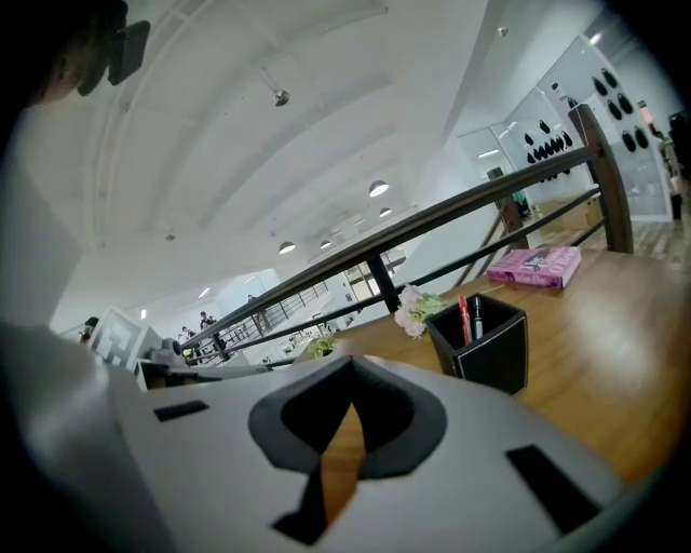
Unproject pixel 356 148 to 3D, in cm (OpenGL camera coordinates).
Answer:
(11.8, 312.5, -340.1)

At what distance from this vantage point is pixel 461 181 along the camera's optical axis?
2524 mm

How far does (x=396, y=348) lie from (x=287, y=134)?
12.106ft

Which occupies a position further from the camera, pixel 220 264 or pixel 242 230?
pixel 242 230

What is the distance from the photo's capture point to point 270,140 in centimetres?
231.1

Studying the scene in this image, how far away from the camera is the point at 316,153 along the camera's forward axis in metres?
3.13

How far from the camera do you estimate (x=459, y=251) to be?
1.76 metres

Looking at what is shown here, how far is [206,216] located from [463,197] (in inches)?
187.42

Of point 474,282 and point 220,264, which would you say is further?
point 220,264

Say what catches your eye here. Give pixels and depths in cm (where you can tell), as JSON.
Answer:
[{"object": "red marker", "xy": [465, 318]}, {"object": "pink book", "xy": [534, 266]}, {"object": "pen holder", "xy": [489, 349], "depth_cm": 11.1}]

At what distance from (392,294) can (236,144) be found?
3462 millimetres

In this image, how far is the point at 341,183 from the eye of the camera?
13.953 ft

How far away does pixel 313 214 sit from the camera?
4888 mm

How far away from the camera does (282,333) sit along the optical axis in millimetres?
810

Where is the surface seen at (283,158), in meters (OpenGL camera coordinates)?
(-1.444, 2.474, -2.841)

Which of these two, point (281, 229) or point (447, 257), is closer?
point (447, 257)

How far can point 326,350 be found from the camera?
39.6 centimetres

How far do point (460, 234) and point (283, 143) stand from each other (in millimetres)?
3460
